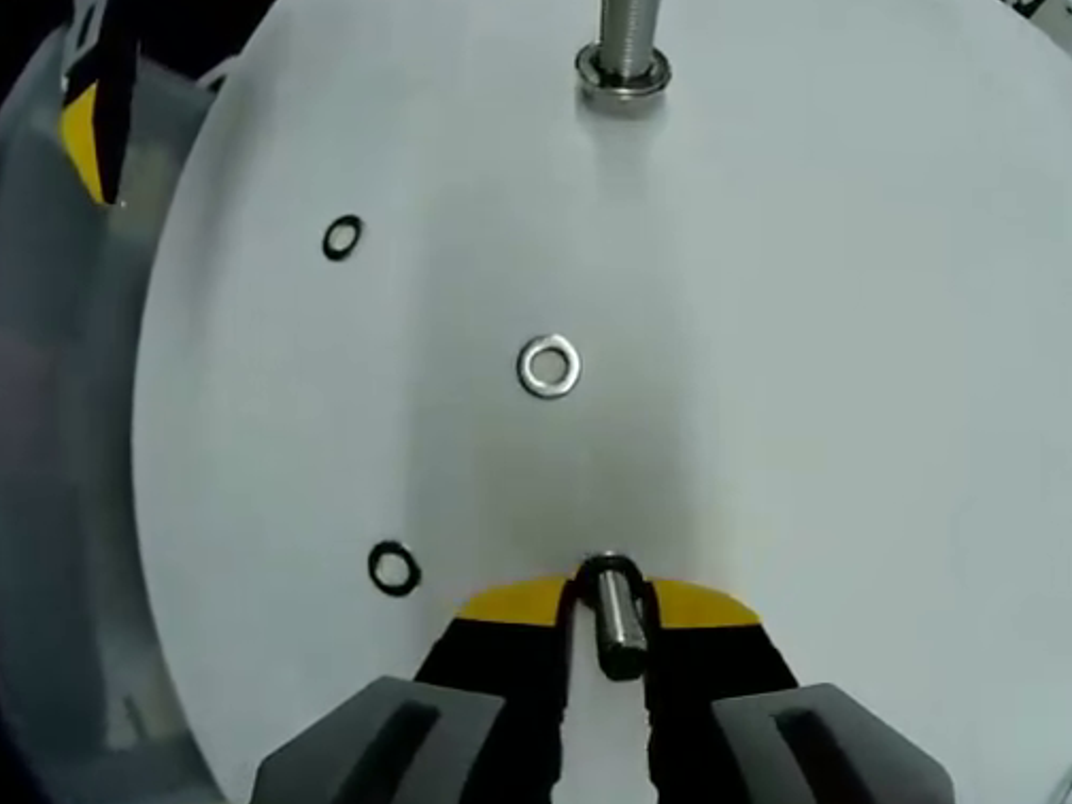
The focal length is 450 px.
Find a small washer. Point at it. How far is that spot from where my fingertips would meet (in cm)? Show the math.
Where the fingertips would meet: pixel (603, 591), depth ≈ 12.5 cm
Small washer: pixel (545, 388), depth ≈ 13.6 cm
Forward = object depth - fingertip depth = 13.6 - 12.5 = 1.1 cm
Right of the fingertips ≈ -1.7 cm
Down from the fingertips ≈ -6.1 cm
Straight-line distance = √(forward² + right² + down²) = √(1.1² + (-1.7)² + (-6.1)²) = 6.4 cm
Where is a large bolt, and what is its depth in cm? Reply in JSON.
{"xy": [622, 69], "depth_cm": 13.4}
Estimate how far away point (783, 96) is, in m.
0.16
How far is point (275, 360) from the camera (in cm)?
13.7
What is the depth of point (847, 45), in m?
0.17
